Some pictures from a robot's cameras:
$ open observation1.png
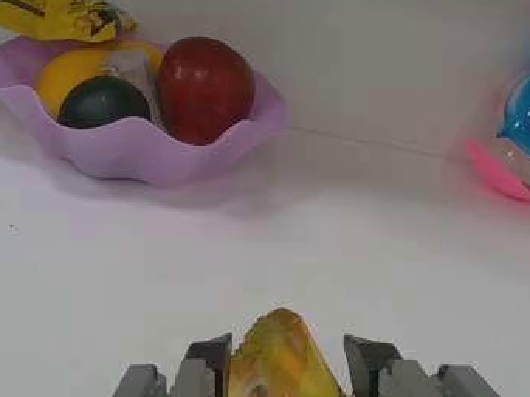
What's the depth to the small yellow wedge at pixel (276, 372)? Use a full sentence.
The small yellow wedge at pixel (276, 372) sits 7.7 inches from the camera.
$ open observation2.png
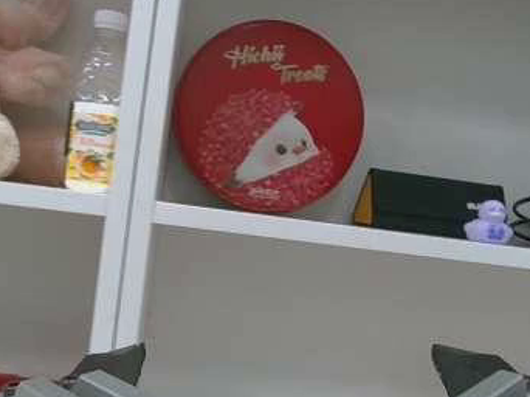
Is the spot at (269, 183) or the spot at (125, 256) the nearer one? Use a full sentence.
Between the spot at (269, 183) and the spot at (125, 256), the one closer to the camera is the spot at (125, 256).
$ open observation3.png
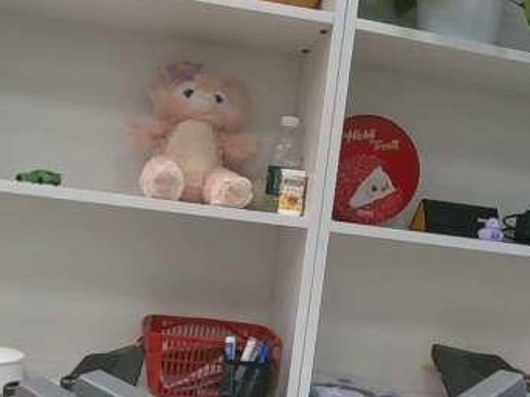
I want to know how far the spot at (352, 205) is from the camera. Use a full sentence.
The distance between the lens and the spot at (352, 205) is 47.3 inches.
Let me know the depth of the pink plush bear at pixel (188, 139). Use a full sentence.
Seen from the camera, the pink plush bear at pixel (188, 139) lies at a depth of 43.6 inches.
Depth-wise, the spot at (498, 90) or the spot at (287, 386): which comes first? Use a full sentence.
Of the spot at (498, 90) and the spot at (287, 386), the one in front from the camera's view is the spot at (287, 386).
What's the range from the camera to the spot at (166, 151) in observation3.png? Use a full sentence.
As far as I can tell, the spot at (166, 151) in observation3.png is 43.5 inches from the camera.
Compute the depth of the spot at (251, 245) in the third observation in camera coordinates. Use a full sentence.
In camera coordinates, the spot at (251, 245) in the third observation has a depth of 49.2 inches.
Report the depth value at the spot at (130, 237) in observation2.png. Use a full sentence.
The distance from the camera to the spot at (130, 237) in observation2.png is 19.8 inches.
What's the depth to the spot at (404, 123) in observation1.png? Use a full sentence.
Relative to the camera, the spot at (404, 123) in observation1.png sits at a depth of 22.7 inches.
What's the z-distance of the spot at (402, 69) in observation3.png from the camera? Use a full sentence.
The spot at (402, 69) in observation3.png sits 49.1 inches from the camera.
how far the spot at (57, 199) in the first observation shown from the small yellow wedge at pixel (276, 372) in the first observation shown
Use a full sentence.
The vector from the spot at (57, 199) in the first observation shown to the small yellow wedge at pixel (276, 372) in the first observation shown has a length of 8.8 inches.
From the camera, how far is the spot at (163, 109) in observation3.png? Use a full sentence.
The camera sees the spot at (163, 109) in observation3.png at a depth of 44.9 inches.
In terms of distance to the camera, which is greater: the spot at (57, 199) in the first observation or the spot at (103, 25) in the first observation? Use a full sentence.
Between the spot at (57, 199) in the first observation and the spot at (103, 25) in the first observation, the more distant from the lens is the spot at (103, 25) in the first observation.
